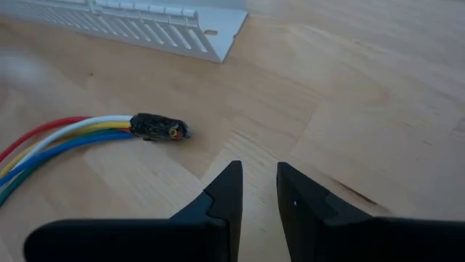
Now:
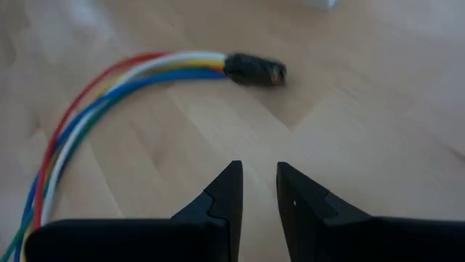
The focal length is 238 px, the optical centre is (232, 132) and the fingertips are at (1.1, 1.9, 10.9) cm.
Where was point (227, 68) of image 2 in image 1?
[132, 126]
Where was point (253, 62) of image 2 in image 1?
[154, 121]
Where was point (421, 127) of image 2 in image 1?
[306, 162]
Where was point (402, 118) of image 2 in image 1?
[290, 156]
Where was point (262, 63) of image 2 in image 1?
[162, 121]
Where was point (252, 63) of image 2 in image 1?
[153, 122]
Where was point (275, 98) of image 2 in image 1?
[182, 151]
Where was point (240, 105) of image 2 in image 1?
[151, 162]
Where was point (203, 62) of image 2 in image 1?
[112, 123]
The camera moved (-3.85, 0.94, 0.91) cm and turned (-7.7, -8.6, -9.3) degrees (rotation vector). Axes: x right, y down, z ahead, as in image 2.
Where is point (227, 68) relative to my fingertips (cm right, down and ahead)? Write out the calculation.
In image 1: (132, 126)
Lens distortion: small
Without the rotation = (132, 126) rotated by (7.7, 8.6, 9.3) degrees = (175, 82)
Disparity in x = 175 - 227 = -52 px
Pixels from centre = 175 - 232 = -57 px
Depth = (focal length * move right - pixels from centre * move ahead) / disparity = (238 * (-3.85) - (-57) * 0.91) / (-52) = (-916.3 - (-51.87)) / (-52) = -864.43 / (-52) = 16.6 cm
Right of the camera = (x - centre x) * depth / focal length = (227 - 232) * 16.6 / 238 = -0.3 cm
Down from the camera = (y - centre y) * depth / focal length = (68 - 132) * 16.6 / 238 = -4.5 cm
Offset = (right, down, depth) - fingertips = (-0.3, -4.5, 16.6) - (1.1, 1.9, 10.9) = (-1.4, -6.4, 5.7) cm
Would the fingertips close on that exact spot? no
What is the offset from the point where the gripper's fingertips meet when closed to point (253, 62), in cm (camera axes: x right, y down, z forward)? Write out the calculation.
In image 1: (154, 121)
Lens distortion: small
Without the rotation = (154, 121) rotated by (7.7, 8.6, 9.3) degrees = (196, 80)
Disparity in x = 196 - 253 = -57 px
Pixels from centre = 196 - 232 = -36 px
Depth = (focal length * move right - pixels from centre * move ahead) / disparity = (238 * (-3.85) - (-36) * 0.91) / (-57) = (-916.3 - (-32.76)) / (-57) = -883.54 / (-57) = 15.5 cm
Right of the camera = (x - centre x) * depth / focal length = (253 - 232) * 15.5 / 238 = 1.4 cm
Down from the camera = (y - centre y) * depth / focal length = (62 - 132) * 15.5 / 238 = -4.6 cm
Offset = (right, down, depth) - fingertips = (1.4, -4.6, 15.5) - (1.1, 1.9, 10.9) = (0.3, -6.5, 4.6) cm
Would the fingertips close on that exact spot? no
